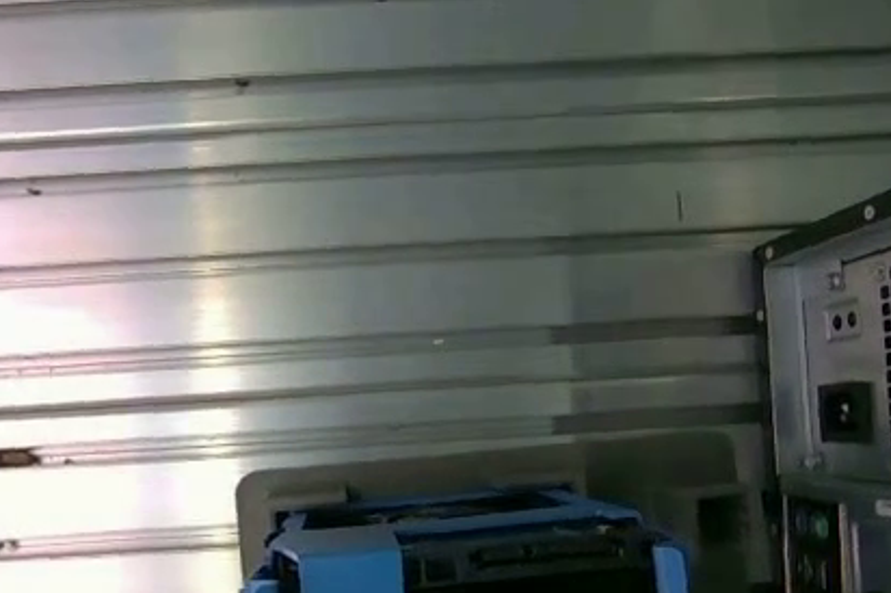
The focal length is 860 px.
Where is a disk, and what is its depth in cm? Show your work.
Pixel: (457, 583)
Edge pixels: (245, 585), (682, 545)
Size in pixels = sqrt((682 - 245)^2 + (585 - 545)^2) = 439 px
Physical size: about 11.1 cm
Distance from the camera = focal length * physical size / size in pixels = 860 * 11.1 / 439 = 21.7 cm
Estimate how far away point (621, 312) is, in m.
0.38
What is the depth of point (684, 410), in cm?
38.3
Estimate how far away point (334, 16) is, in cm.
38.9
